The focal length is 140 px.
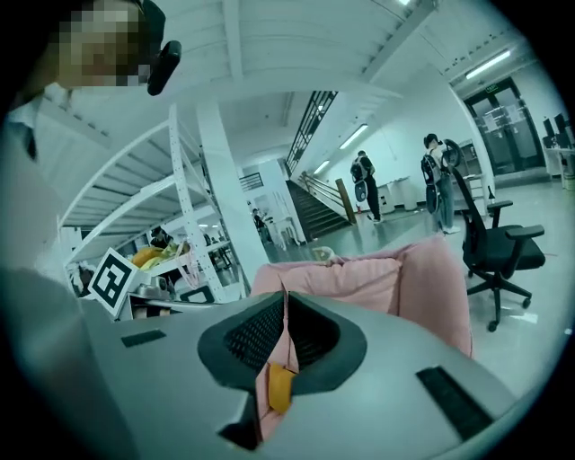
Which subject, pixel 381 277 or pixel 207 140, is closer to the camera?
pixel 381 277

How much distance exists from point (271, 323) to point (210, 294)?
0.95 m

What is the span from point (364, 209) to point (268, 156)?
433.5 cm

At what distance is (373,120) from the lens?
103.89 inches

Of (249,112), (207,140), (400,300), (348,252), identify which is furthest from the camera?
(249,112)

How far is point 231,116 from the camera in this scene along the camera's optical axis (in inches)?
122.88

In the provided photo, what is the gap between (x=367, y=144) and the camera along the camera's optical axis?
3.17 metres

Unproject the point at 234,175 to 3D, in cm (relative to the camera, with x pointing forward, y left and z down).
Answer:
(107.3, 46.1, -43.8)

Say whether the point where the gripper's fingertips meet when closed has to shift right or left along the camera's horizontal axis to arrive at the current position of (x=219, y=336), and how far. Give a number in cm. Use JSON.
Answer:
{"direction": "left", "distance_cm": 2.3}

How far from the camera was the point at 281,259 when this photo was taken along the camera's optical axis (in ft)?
8.36

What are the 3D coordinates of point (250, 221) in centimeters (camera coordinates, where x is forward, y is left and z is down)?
(109.4, 31.3, -4.5)

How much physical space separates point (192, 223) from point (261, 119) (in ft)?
15.01

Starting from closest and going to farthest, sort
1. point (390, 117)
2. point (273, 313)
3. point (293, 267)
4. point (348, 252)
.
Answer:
point (273, 313)
point (293, 267)
point (348, 252)
point (390, 117)

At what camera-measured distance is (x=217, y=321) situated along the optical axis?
0.188 feet

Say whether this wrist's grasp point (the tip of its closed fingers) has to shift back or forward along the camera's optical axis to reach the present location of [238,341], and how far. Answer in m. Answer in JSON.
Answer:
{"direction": "back", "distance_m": 0.052}

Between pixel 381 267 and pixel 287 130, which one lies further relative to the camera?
pixel 287 130

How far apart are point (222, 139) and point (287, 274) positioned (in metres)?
1.29

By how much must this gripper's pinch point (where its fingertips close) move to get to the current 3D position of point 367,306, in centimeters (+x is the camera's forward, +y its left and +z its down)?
(16.4, -19.8, 13.8)

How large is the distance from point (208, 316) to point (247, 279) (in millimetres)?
1132

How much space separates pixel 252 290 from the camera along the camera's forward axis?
0.46 meters

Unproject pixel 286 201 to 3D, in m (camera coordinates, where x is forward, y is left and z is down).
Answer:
(3.159, 0.047, -0.596)

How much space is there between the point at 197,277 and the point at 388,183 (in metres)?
3.96

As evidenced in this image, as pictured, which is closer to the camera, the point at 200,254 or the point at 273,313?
the point at 273,313

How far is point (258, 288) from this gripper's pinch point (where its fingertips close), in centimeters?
40.5

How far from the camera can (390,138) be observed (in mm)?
2465

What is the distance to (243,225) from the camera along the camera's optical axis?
1078mm

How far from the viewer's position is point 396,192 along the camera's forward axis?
9.027 feet
